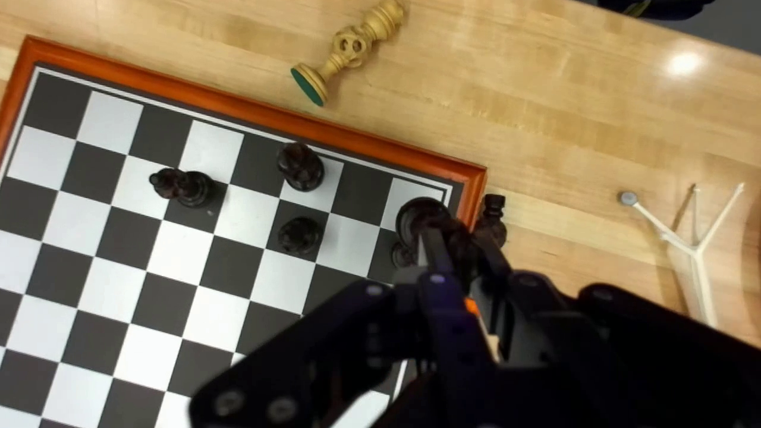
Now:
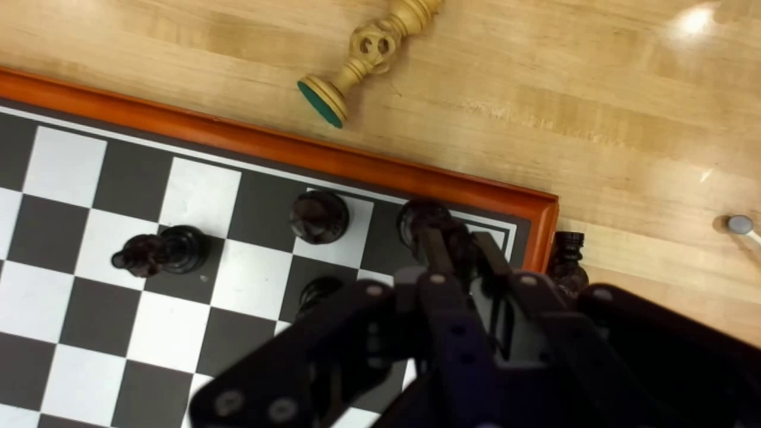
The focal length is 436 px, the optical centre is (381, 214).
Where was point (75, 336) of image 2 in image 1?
[108, 251]
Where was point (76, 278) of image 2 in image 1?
[112, 207]
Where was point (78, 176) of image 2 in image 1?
[119, 130]
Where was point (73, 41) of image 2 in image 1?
[121, 30]
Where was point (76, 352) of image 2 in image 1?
[108, 264]
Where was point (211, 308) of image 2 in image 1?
[214, 236]
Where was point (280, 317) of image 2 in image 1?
[267, 246]
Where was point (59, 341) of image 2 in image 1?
[96, 255]
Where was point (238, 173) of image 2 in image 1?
[241, 135]
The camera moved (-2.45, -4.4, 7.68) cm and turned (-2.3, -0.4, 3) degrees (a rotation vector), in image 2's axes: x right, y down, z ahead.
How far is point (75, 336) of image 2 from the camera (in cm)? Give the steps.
In image 1: (108, 251)
Lens distortion: small
Without the rotation = (108, 251) rotated by (2.3, 0.4, -3) degrees = (115, 247)
Shift in y = 247 − 336 = -89 px
Pixels from centre = 247 − 214 = 33 px
Depth = (focal length × move down − pixels from centre × move ahead) ÷ shift = (436 × (-4.4) − 33 × 7.68) ÷ (-89) = (-1918.4 − 253.44) ÷ (-89) = -2171.84 ÷ (-89) = 24.4 cm
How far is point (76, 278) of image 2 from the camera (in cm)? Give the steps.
In image 1: (112, 207)
Lens distortion: small
Without the rotation = (112, 207) rotated by (2.3, 0.4, -3) degrees = (116, 204)
Shift in y = 204 − 278 = -74 px
Pixels from centre = 204 − 214 = -10 px
Depth = (focal length × move down − pixels from centre × move ahead) ÷ shift = (436 × (-4.4) − (-10) × 7.68) ÷ (-74) = (-1918.4 − (-76.8)) ÷ (-74) = -1841.6 ÷ (-74) = 24.9 cm
